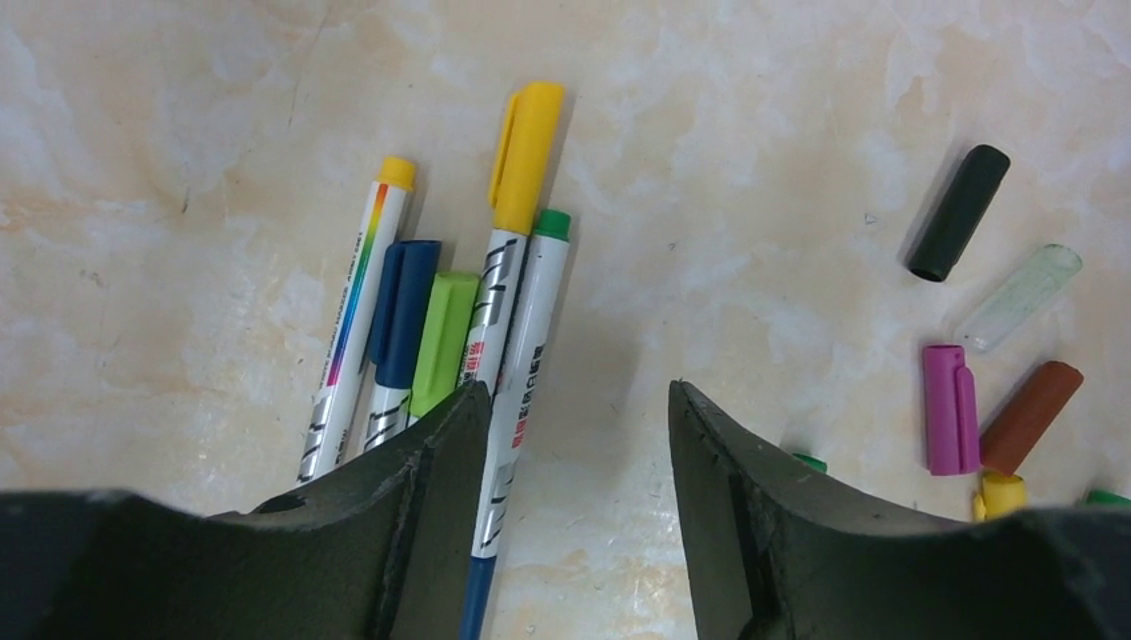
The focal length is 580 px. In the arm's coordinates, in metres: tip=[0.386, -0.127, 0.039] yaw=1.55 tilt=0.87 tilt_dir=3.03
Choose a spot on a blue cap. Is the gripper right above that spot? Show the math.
Blue cap: pixel (410, 256)
Where the gripper would land: (566, 384)
Gap right in the picture ≈ -0.043 m
Gap up in the picture ≈ 0.036 m
Picture right, in the arm's axes = (cos(yaw), sin(yaw)) = (cos(1.55), sin(1.55)) = (0.021, 1.000)
Picture up, in the arm's axes = (-sin(yaw), cos(yaw)) = (-1.000, 0.021)
Move = gap right * picture right + gap up * picture up = -0.043 * (0.021, 1.000) + 0.036 * (-1.000, 0.021) = (-0.037, -0.042) m
Target = tip + move = (0.386, -0.127) + (-0.037, -0.042) = (0.349, -0.169) m
Length of the move = sqrt((-0.037)^2 + (-0.042)^2) = 0.056 m
Lined up (within 0.02 m)? 0.056 >= 0.02, so no
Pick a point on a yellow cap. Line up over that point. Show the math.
Yellow cap: pixel (535, 103)
Where the gripper would land: (566, 384)
Gap right in the picture ≈ -0.010 m
Gap up in the picture ≈ 0.078 m
Picture right, in the arm's axes = (cos(yaw), sin(yaw)) = (cos(1.55), sin(1.55)) = (0.021, 1.000)
Picture up, in the arm's axes = (-sin(yaw), cos(yaw)) = (-1.000, 0.021)
Move = gap right * picture right + gap up * picture up = -0.010 * (0.021, 1.000) + 0.078 * (-1.000, 0.021) = (-0.078, -0.008) m
Target = tip + move = (0.386, -0.127) + (-0.078, -0.008) = (0.308, -0.135) m
Length of the move = sqrt((-0.078)^2 + (-0.008)^2) = 0.078 m
Already lined up (within 0.02 m)? 0.078 >= 0.02, so no
